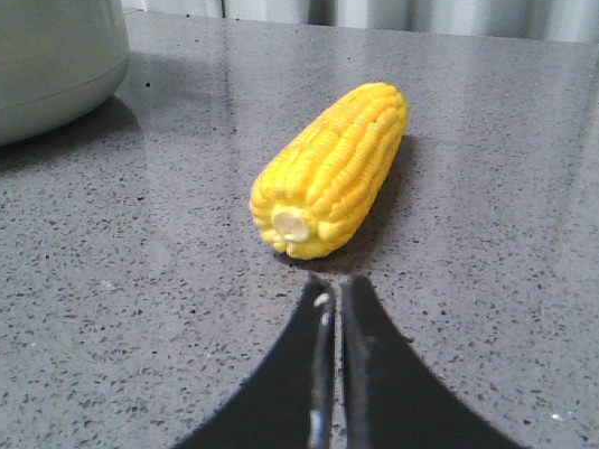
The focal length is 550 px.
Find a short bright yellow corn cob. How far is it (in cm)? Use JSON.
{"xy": [315, 192], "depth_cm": 23.0}
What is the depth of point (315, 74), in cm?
50.0
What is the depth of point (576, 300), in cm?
23.3
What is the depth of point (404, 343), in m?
0.09
